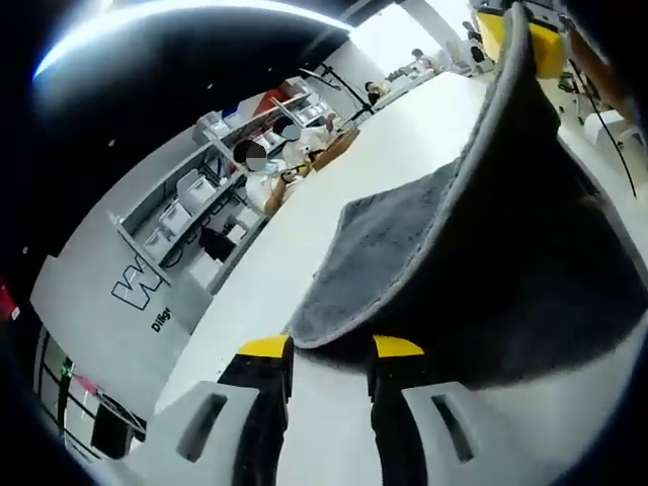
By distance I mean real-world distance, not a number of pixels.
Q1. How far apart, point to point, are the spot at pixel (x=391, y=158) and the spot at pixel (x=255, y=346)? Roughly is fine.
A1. approximately 495 mm

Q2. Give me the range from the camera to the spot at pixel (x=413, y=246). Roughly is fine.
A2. approximately 202 mm

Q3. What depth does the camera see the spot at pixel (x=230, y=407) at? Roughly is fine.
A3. approximately 47 mm

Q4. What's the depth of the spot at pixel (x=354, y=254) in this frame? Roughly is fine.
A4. approximately 257 mm

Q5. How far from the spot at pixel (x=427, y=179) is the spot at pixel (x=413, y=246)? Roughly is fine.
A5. approximately 117 mm

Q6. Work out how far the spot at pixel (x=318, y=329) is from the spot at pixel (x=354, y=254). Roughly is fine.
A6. approximately 99 mm

